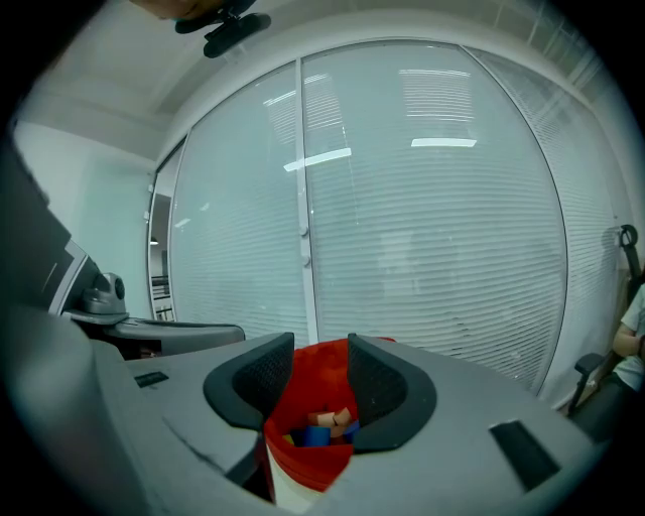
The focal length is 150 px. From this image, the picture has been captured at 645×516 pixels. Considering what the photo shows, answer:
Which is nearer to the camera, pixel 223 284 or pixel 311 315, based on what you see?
pixel 311 315

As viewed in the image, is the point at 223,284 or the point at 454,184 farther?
the point at 223,284

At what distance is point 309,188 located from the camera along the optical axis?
478 mm

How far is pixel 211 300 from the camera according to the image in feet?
2.08

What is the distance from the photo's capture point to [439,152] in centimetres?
34.7

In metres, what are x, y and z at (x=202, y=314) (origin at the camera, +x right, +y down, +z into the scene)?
(-0.651, 0.310, 0.664)

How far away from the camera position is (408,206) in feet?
1.26

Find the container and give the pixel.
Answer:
(303, 465)

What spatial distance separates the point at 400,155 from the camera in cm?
38.8

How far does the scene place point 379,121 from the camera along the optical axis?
0.40 m

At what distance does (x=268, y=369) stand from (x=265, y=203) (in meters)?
0.56

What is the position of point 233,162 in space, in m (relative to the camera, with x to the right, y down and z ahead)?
(-0.435, -0.460, 0.605)

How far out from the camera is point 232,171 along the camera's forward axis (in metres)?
0.60

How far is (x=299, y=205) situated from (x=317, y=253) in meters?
0.17

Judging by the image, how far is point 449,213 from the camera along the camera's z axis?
347 millimetres

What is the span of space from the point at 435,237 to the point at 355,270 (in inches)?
9.74

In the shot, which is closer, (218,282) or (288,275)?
(288,275)

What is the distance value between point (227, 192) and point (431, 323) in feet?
3.05
